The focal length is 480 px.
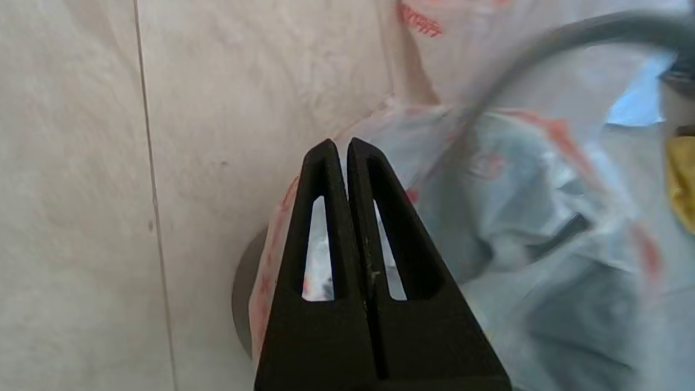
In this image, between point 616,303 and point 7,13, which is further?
point 7,13

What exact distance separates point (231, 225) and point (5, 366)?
0.24 meters

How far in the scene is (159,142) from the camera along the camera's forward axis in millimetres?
499

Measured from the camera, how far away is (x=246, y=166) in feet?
1.74

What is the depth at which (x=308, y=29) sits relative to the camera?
60.7cm

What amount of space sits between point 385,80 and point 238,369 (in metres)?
0.40

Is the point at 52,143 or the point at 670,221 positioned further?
the point at 670,221

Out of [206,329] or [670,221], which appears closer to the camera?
[206,329]

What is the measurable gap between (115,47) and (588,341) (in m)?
0.51

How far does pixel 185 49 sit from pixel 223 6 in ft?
0.26

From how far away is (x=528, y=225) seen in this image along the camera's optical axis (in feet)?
1.09

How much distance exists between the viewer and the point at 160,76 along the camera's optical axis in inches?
20.26

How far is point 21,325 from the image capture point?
0.42 meters

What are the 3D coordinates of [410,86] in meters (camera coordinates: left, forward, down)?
(-0.082, 0.653, -0.147)

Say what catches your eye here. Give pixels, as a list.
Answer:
- bin (243,289)

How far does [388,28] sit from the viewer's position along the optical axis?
2.166 feet

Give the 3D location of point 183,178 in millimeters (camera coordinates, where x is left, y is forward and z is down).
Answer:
(175, 499, -18)

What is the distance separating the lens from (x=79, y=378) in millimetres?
431
